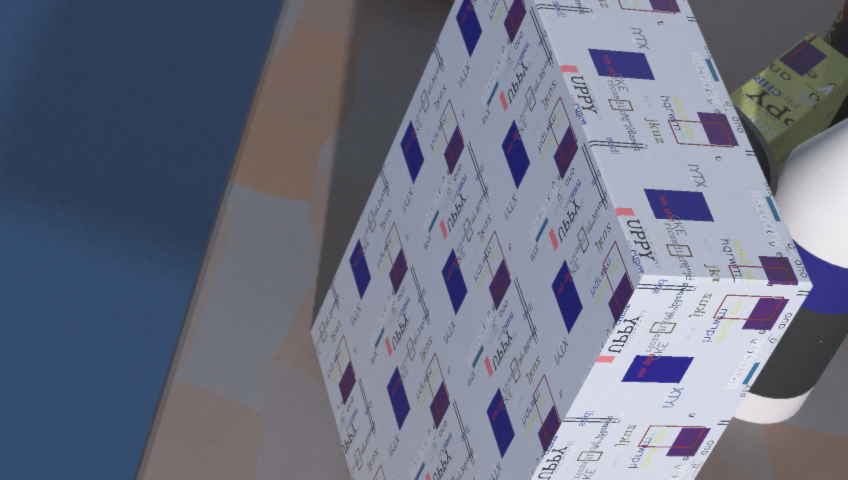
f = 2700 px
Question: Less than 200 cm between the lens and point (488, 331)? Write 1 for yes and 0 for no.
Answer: 1

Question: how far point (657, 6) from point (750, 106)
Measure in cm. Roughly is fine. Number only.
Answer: 23

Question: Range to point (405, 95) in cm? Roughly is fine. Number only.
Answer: 113

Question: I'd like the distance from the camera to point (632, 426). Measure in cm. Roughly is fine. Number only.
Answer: 82

